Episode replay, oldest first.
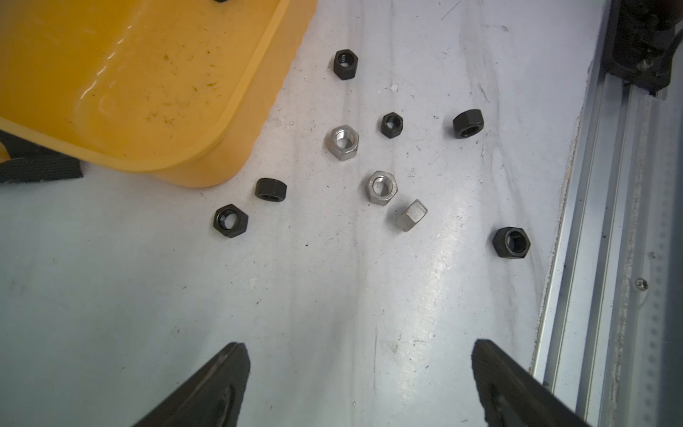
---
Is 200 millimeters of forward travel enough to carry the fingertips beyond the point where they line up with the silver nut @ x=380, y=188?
Yes.
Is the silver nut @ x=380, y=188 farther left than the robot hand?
No.
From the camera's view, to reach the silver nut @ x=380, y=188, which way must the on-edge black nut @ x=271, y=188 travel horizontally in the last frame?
Right.
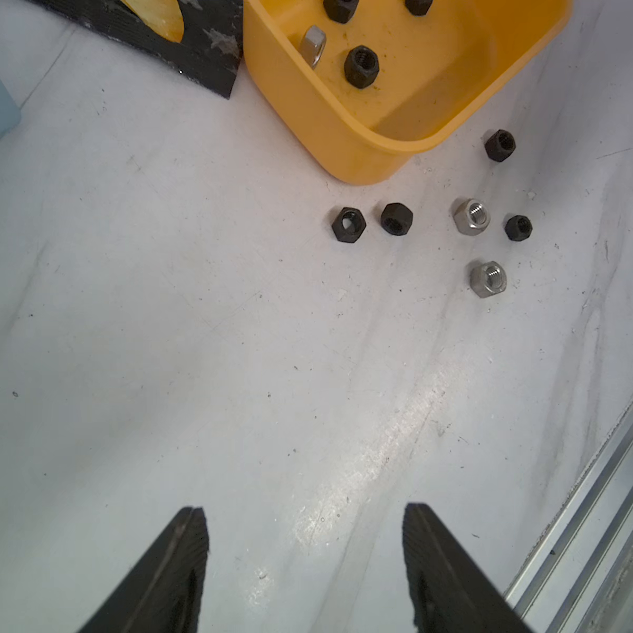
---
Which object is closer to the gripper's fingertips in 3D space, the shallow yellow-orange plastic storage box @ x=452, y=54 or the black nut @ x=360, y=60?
The black nut.
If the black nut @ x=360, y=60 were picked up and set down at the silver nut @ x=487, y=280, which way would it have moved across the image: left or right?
Right.
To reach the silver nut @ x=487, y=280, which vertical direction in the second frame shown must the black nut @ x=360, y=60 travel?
Down.
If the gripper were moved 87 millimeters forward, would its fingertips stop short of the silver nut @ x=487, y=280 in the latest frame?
Yes.
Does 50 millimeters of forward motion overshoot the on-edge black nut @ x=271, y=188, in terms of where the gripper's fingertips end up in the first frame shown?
No.
